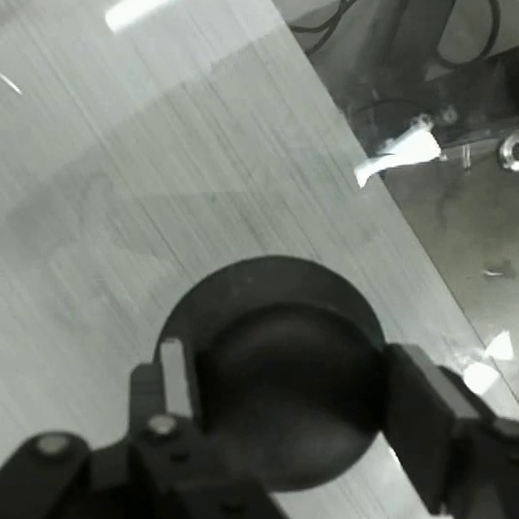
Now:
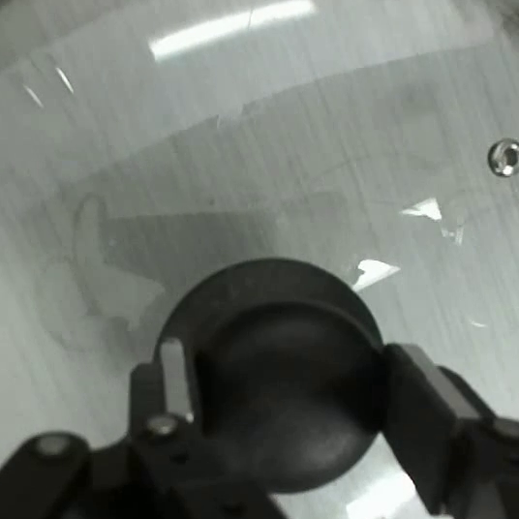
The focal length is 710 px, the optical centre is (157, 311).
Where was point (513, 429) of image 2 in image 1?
on the gripper
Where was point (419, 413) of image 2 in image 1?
on the gripper
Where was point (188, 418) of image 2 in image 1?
on the gripper
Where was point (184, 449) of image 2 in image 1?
on the gripper
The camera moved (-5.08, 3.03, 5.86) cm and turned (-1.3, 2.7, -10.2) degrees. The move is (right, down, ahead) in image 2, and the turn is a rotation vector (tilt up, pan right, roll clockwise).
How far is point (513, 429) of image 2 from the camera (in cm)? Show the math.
In image 1: it moves with the camera, so can't triangulate
Depth ≈ 12.6 cm
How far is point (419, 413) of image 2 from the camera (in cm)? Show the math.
In image 1: it moves with the camera, so can't triangulate
Depth ≈ 14.9 cm
